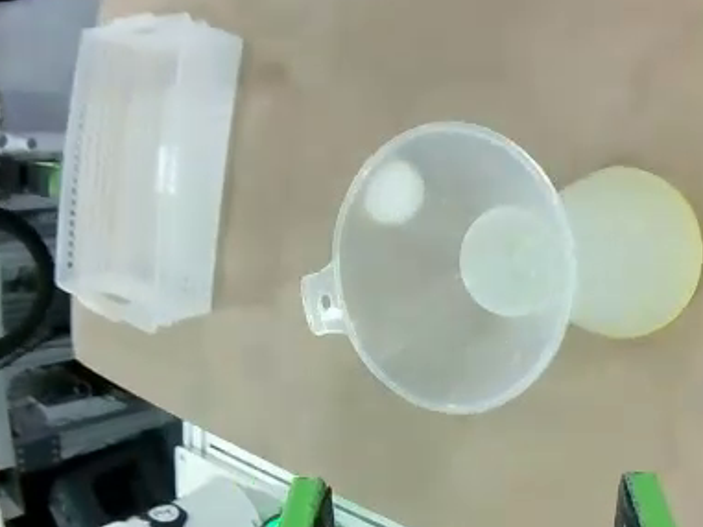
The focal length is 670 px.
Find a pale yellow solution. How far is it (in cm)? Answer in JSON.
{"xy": [637, 231], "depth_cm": 36.4}
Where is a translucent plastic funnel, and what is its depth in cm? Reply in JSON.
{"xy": [449, 277], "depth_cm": 27.5}
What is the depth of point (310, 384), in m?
0.566
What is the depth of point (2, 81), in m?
2.774
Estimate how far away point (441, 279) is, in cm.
27.3
